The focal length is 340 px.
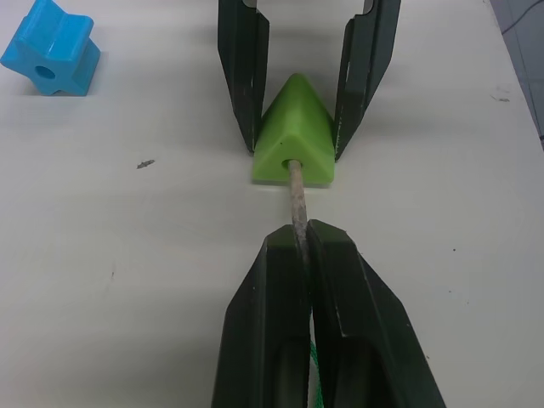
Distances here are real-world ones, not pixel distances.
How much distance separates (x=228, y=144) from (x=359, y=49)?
0.204 ft

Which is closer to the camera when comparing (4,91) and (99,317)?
(99,317)

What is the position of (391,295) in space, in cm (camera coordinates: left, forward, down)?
(-2.4, 6.7, 1.9)

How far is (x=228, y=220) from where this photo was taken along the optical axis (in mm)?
126

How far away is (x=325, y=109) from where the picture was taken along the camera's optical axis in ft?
0.444

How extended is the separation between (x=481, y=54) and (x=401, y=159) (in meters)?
0.076

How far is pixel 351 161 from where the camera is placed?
0.443 feet

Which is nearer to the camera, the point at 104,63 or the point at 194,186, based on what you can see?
the point at 194,186

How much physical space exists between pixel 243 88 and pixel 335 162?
4.6 cm

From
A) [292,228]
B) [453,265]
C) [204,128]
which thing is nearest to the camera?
[292,228]

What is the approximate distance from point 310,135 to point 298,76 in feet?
0.102

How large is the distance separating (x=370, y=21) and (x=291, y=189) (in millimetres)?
60

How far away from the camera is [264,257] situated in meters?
0.075

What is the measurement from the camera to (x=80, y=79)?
0.151 metres

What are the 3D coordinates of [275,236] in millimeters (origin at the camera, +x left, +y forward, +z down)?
(-1, 85, 9)

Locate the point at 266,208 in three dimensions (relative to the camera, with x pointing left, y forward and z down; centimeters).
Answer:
(0.3, 12.7, 0.2)

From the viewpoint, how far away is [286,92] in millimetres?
129

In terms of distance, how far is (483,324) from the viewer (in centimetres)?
10.8

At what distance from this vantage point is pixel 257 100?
0.403ft

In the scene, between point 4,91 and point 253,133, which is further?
point 4,91

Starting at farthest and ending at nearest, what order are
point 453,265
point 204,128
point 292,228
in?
point 204,128, point 453,265, point 292,228

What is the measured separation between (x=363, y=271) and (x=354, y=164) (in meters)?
0.072

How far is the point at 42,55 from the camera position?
13.6 cm
